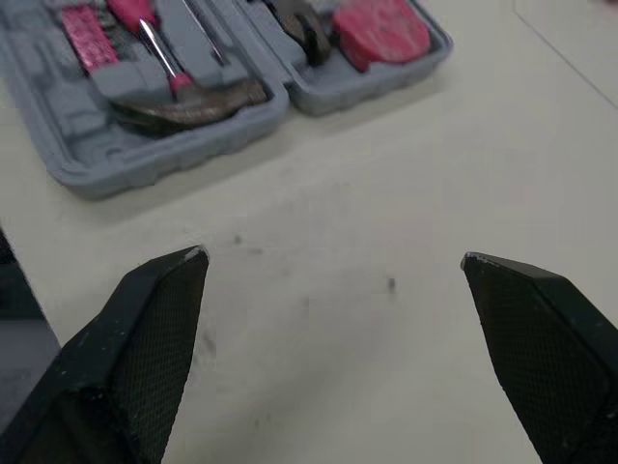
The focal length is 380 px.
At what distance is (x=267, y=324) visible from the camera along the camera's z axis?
0.536ft

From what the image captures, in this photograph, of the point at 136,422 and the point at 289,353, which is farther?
the point at 289,353

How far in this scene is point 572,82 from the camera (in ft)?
0.89

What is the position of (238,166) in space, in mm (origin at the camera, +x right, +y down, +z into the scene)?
(-36, -34, 190)

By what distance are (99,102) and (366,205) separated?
0.14 m

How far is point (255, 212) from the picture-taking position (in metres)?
0.18

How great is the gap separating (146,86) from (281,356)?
0.15 m

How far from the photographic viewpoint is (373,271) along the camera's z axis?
0.597 ft

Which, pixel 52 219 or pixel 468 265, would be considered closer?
pixel 468 265

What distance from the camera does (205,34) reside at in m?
0.20

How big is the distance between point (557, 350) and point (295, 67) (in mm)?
194

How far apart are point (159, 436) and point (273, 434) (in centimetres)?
8.6

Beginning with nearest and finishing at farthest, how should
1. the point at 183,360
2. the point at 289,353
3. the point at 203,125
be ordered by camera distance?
the point at 183,360 < the point at 289,353 < the point at 203,125

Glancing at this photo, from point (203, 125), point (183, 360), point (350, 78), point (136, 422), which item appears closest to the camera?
point (136, 422)

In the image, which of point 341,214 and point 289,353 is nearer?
point 289,353

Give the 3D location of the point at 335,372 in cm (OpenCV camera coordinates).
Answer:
(1.1, 5.8, 16.0)

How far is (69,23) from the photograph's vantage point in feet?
0.61

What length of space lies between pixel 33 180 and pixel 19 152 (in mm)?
17

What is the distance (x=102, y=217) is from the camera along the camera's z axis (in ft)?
0.55

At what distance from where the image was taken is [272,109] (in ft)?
0.63

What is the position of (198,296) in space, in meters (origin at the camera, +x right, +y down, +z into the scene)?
(-0.028, 0.015, 0.094)

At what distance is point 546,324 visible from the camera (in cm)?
6.8

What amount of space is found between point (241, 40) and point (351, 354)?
6.70 inches
